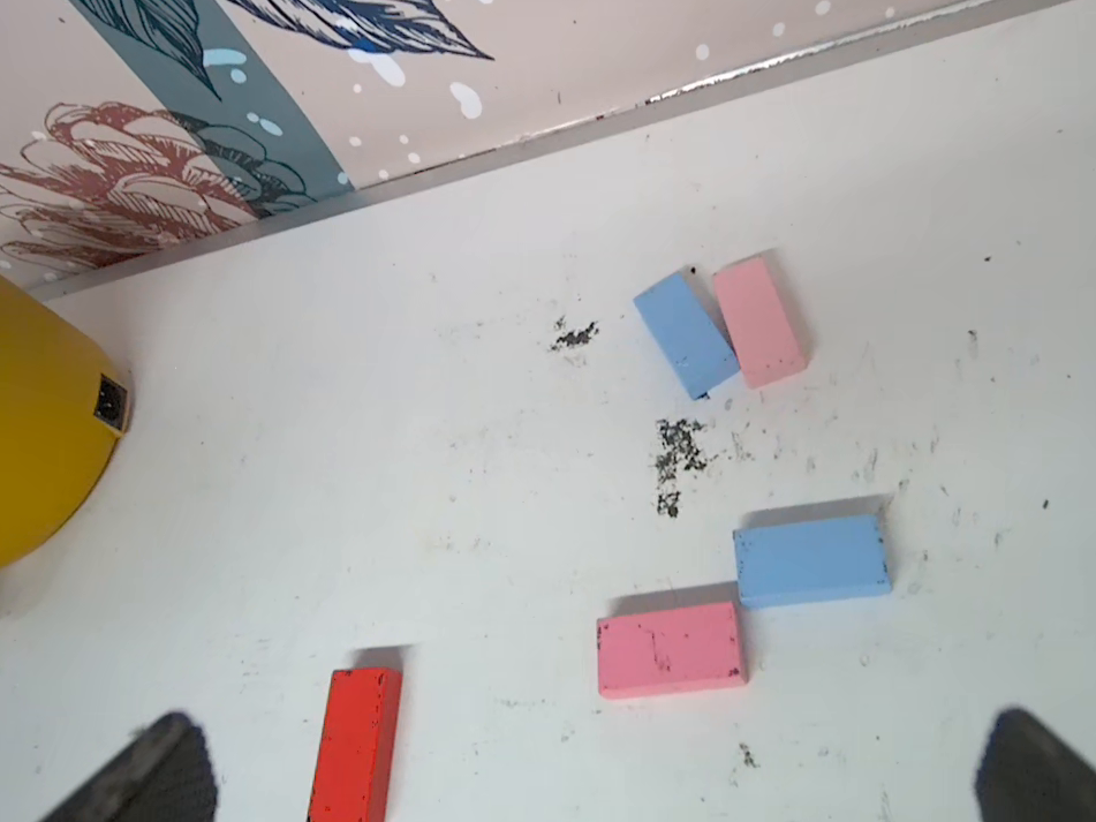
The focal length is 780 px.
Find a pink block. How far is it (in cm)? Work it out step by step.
Location: (672, 650)
Edges: (598, 663), (740, 642)
Apparent size = √((740 - 598)² + (663 - 642)²) = 144 px
Real size ≈ 6.0 cm
Depth = focal length × real size / apparent size = 780 × 6.0 / 144 = 32.5 cm
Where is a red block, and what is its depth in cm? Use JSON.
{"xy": [364, 688], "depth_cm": 35.3}
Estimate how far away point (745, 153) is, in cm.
46.2
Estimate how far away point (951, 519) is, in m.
0.33
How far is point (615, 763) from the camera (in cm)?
31.9
